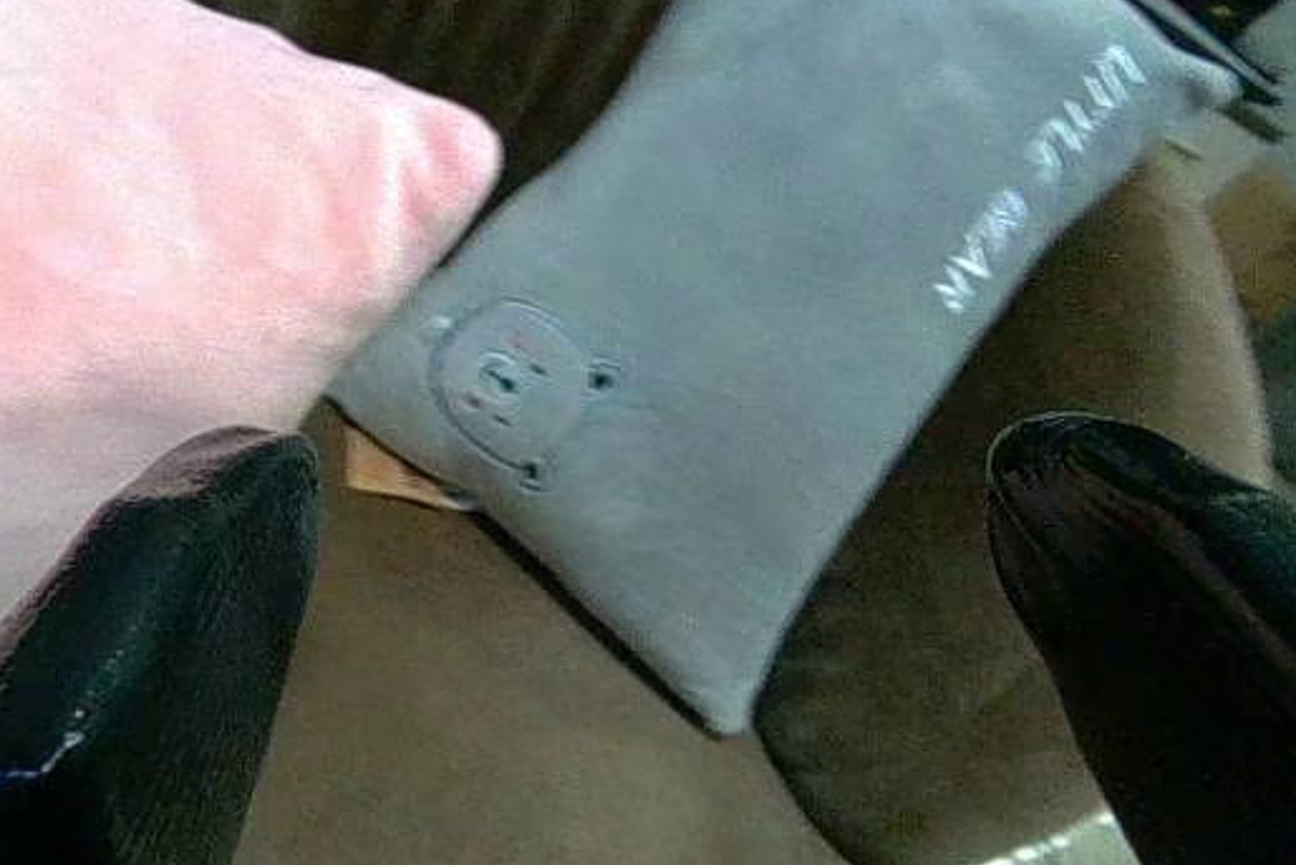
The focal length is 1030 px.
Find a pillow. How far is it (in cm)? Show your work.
Location: (671, 364)
Edges: (602, 119), (946, 383)
Apparent size = √((946 - 602)² + (383 - 119)²) = 434 px
Real size ≈ 21.9 cm
Distance from the camera = focal length · real size / apparent size = 1030 · 21.9 / 434 = 52.0 cm
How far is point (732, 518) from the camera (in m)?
0.48
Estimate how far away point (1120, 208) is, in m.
0.56
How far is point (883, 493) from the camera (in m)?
0.54
